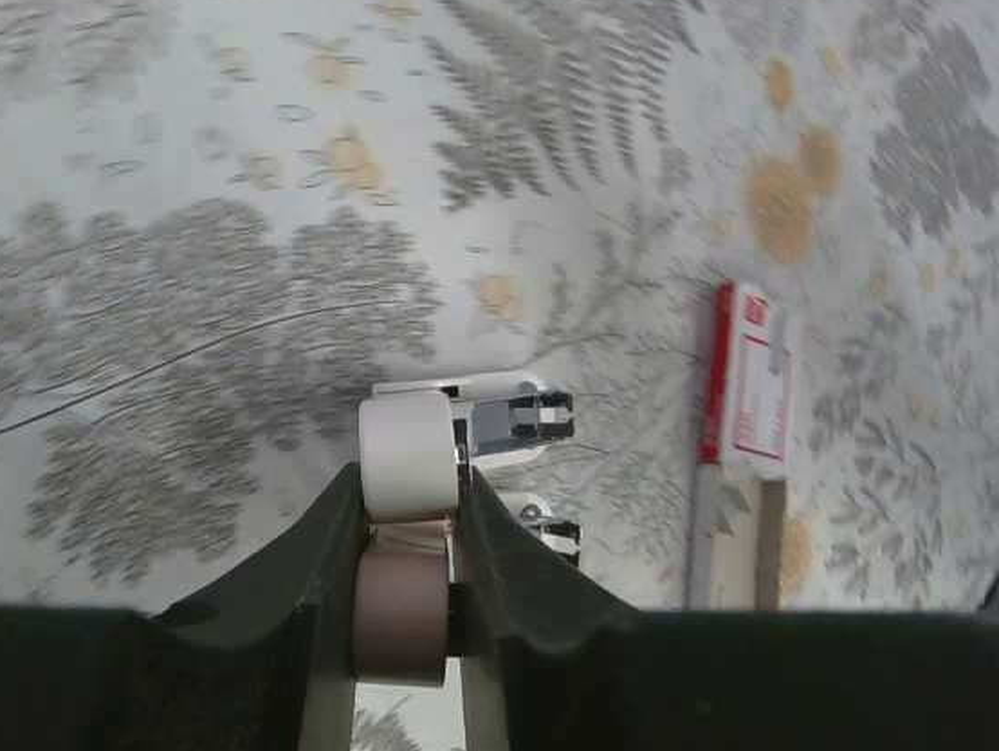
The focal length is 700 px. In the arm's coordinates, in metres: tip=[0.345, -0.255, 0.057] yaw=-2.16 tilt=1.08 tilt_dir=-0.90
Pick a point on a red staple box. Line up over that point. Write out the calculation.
Red staple box: pixel (752, 380)
Going straight down, the gripper lands at: (329, 475)
Gap right in the image ≈ 0.158 m
Gap up in the image ≈ 0.033 m
Image right, in the arm's axes = (cos(yaw), sin(yaw)) = (cos(-2.16), sin(-2.16)) = (-0.556, -0.831)
Image up, in the arm's axes = (-sin(yaw), cos(yaw)) = (0.831, -0.556)
Move = gap right × image right + gap up × image up = 0.158 × (-0.556, -0.831) + 0.033 × (0.831, -0.556) = (-0.060, -0.150) m
Goal = tip + move = (0.345, -0.255) + (-0.060, -0.150) = (0.285, -0.405) m
Distance to move = √((-0.060)² + (-0.150)²) = 0.162 m
Lined up before the move (within 0.02 m)? 0.162 ≥ 0.02, so no
